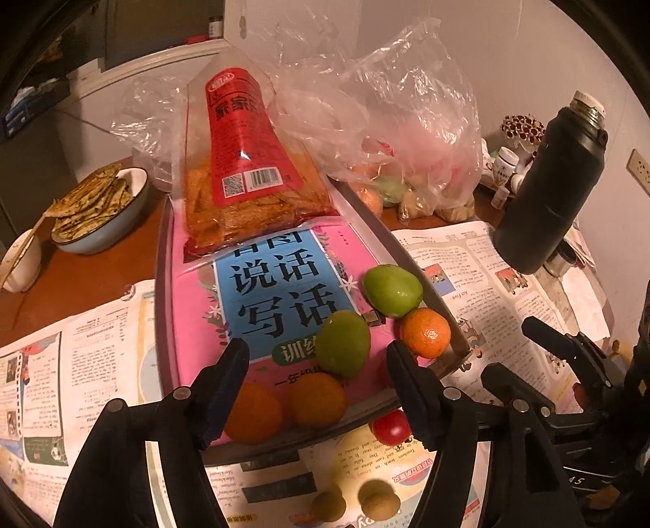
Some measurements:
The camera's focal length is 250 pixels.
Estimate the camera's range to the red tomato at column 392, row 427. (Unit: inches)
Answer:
5.6 inches
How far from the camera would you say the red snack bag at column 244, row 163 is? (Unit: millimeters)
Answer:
218 millimeters
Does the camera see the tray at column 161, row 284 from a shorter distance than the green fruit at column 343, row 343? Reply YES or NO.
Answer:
NO
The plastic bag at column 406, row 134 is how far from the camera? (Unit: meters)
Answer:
0.237 meters
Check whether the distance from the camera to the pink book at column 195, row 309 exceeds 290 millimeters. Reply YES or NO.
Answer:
NO
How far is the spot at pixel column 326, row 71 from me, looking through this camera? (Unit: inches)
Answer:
8.5 inches
